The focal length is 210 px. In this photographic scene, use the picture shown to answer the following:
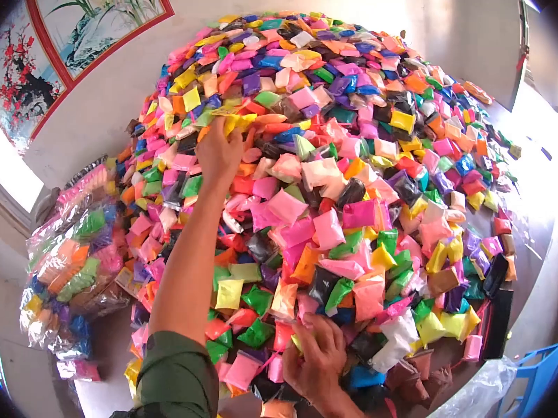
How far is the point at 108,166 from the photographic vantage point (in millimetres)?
657

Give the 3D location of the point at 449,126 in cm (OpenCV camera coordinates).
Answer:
(47.3, -22.5, 41.9)

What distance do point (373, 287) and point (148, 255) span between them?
1.608ft

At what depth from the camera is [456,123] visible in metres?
0.427

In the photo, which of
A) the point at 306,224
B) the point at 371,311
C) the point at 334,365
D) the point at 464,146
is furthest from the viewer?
the point at 464,146

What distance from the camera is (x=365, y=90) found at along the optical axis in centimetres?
45.1

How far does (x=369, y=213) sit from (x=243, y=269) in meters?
0.262

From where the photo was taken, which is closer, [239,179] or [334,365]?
[334,365]

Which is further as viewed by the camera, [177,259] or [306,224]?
[306,224]

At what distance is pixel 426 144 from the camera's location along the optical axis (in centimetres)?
46.8

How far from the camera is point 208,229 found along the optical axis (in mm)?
304

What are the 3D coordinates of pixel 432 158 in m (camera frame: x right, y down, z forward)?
(0.381, -0.124, 0.418)

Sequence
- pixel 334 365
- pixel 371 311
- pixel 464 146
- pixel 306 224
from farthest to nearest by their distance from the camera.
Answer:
1. pixel 464 146
2. pixel 306 224
3. pixel 371 311
4. pixel 334 365

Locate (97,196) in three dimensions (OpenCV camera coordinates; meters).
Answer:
(-0.554, -0.034, 0.476)

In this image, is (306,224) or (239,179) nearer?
(306,224)

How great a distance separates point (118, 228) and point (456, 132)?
103.3cm

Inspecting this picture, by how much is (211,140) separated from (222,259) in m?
0.236

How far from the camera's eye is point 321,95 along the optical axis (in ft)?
1.485

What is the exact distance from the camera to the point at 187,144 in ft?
1.625

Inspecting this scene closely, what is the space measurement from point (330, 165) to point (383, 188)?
129mm

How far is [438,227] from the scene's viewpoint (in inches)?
12.78

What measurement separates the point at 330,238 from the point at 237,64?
19.36 inches

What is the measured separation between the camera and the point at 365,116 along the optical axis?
48.2cm
